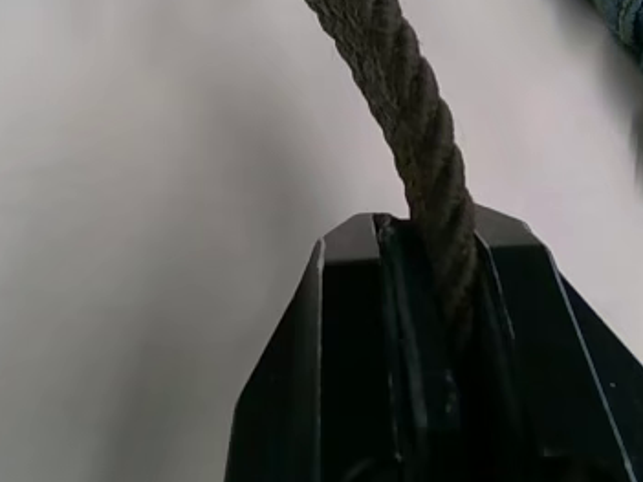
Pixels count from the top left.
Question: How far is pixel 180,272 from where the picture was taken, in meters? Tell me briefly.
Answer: Looks like 0.148 meters.

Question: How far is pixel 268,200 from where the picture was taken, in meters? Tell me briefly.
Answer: Looks like 0.151 meters.

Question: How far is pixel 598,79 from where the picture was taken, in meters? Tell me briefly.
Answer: Looks like 0.154 meters.

